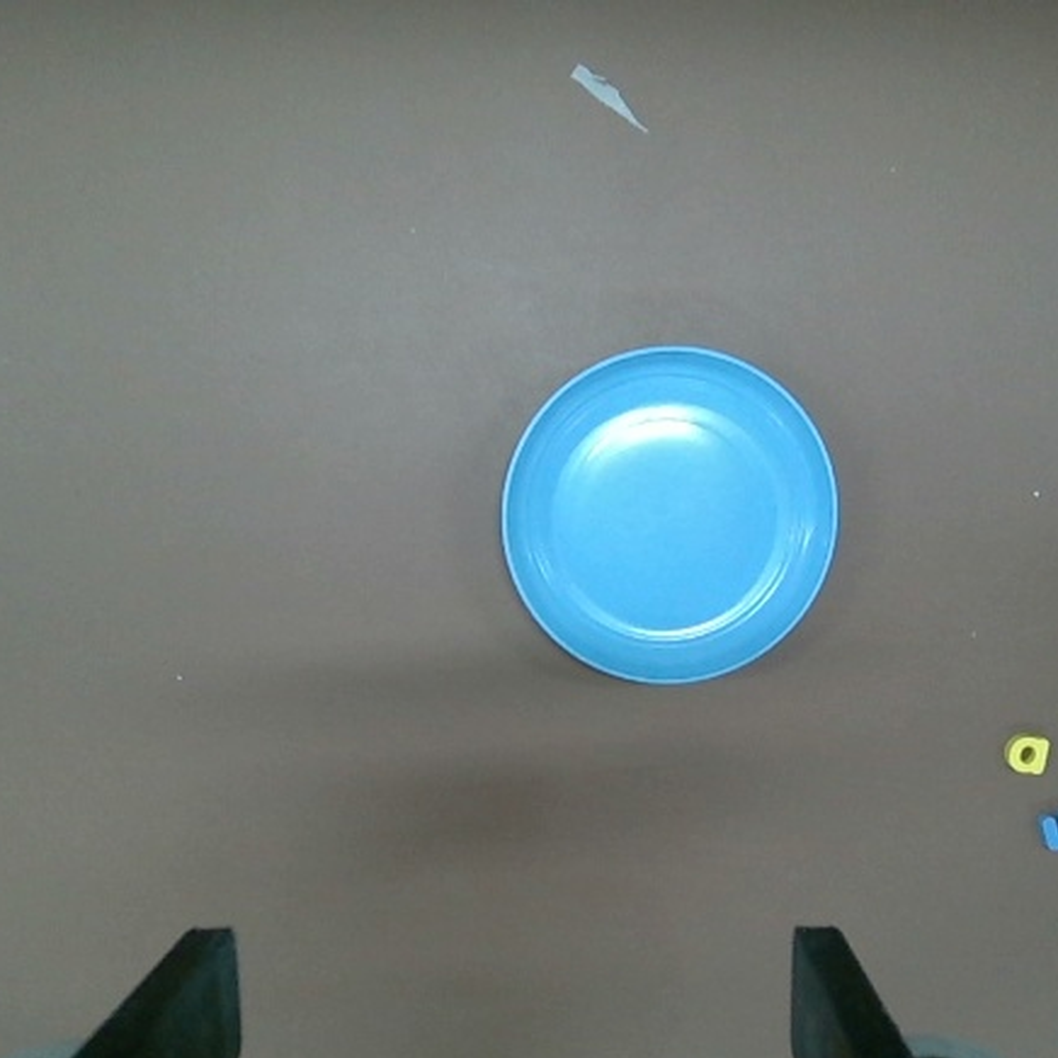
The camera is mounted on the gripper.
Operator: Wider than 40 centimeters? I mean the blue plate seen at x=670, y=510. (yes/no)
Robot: no
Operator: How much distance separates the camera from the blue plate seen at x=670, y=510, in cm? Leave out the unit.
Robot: 57
